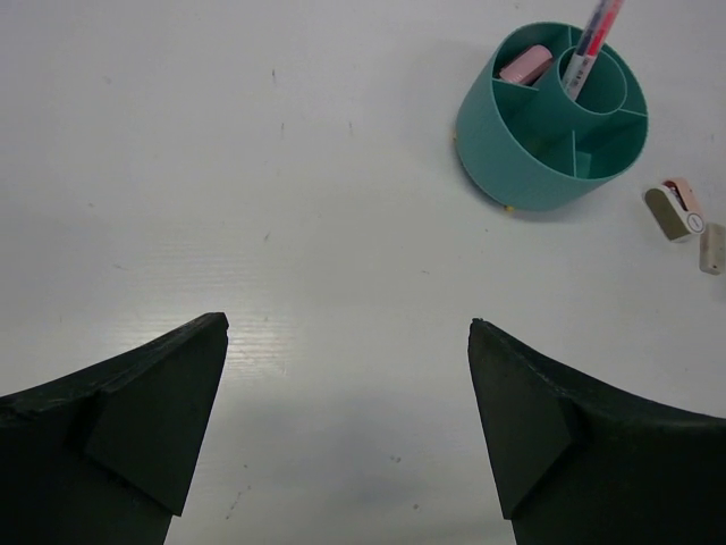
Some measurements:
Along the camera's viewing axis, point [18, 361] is 0.32 m out.
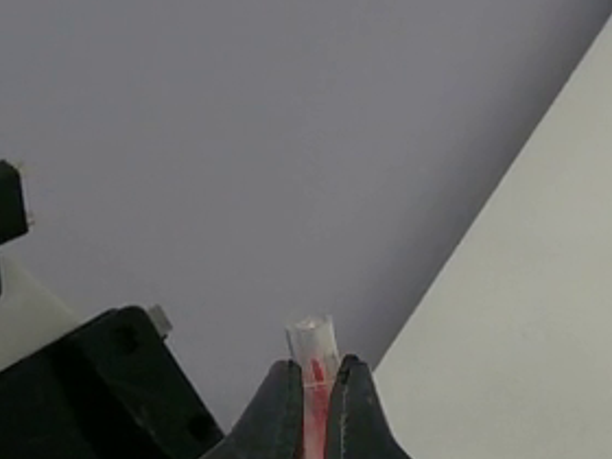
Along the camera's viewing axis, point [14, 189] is 0.24 m out.
